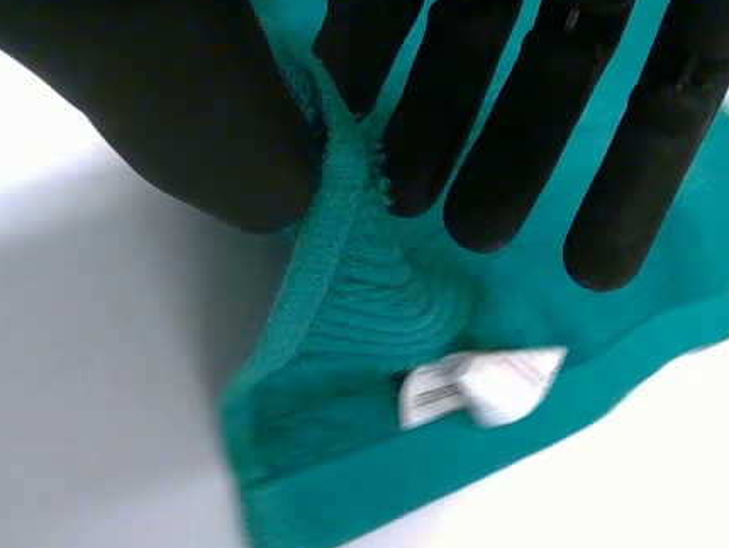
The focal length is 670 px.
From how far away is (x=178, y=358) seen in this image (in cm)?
16.8

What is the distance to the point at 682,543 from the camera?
226 millimetres

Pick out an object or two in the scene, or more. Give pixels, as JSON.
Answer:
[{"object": "white label", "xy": [480, 385]}]

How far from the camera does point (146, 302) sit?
0.169 meters

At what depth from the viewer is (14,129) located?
16.8 centimetres

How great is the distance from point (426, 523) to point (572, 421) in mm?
66

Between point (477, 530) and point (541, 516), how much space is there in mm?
25

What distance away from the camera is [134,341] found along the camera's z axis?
16.5 centimetres

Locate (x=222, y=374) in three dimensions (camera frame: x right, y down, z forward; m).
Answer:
(-0.036, 0.025, 0.172)

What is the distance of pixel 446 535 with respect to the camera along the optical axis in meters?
0.182

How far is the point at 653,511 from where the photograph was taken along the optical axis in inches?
8.82

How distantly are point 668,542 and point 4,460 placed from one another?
0.667 ft

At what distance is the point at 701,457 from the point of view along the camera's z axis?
24.8 cm

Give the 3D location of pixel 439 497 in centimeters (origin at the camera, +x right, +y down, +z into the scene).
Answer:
(2.1, 6.2, 18.4)
